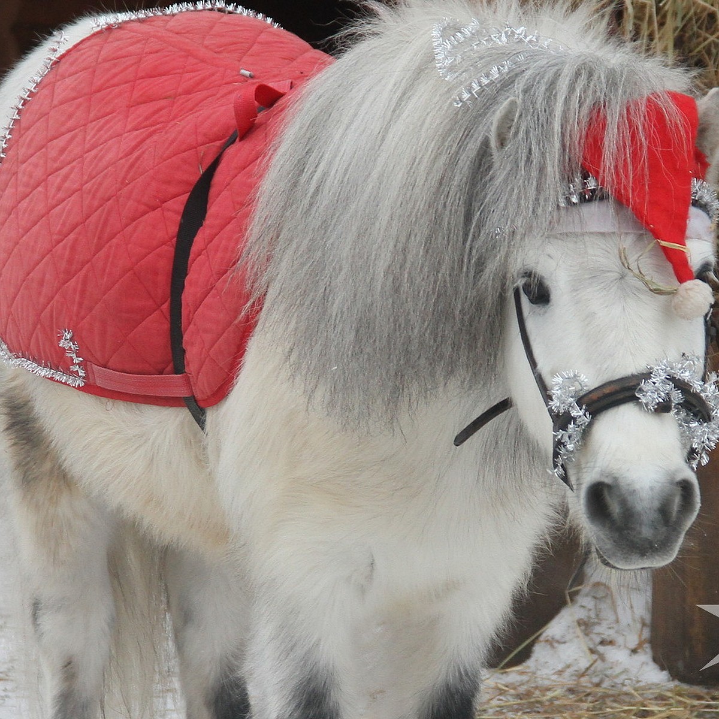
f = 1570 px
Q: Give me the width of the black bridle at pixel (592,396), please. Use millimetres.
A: 211 millimetres
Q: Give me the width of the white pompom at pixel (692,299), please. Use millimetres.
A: 39 millimetres
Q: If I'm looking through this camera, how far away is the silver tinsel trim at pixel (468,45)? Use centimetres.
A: 175.0 centimetres
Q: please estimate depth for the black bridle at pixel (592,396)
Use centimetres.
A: 155.7 centimetres
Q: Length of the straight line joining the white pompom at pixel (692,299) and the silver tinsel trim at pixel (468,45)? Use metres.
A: 0.404 metres
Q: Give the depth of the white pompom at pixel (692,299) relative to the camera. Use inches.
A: 61.5 inches
